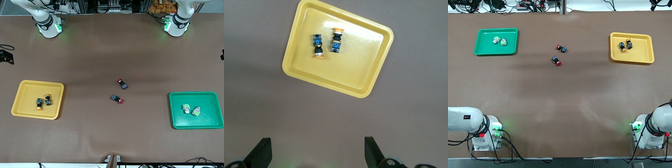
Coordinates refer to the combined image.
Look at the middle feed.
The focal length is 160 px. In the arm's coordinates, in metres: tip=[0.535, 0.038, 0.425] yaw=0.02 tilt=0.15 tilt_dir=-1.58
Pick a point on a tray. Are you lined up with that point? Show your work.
Tray: at (352, 73)
Spot straight below the gripper: (324, 66)
Offset right in the picture ≈ 0.101 m
Offset up in the picture ≈ -0.026 m
Picture right, in the arm's axes = (cos(yaw), sin(yaw)) = (cos(0.02), sin(0.02)) = (1.000, 0.020)
Picture up, in the arm's axes = (-sin(yaw), cos(yaw)) = (-0.020, 1.000)
Move = offset right × picture right + offset up × picture up = 0.101 × (1.000, 0.020) + (-0.026) × (-0.020, 1.000) = (0.102, -0.024) m
Target = tip + move = (0.535, 0.038) + (0.102, -0.024) = (0.637, 0.014) m
Length of the move = √(0.102² + (-0.024)²) = 0.105 m
Lined up (within 0.02 m)? 0.105 ≥ 0.02, so no
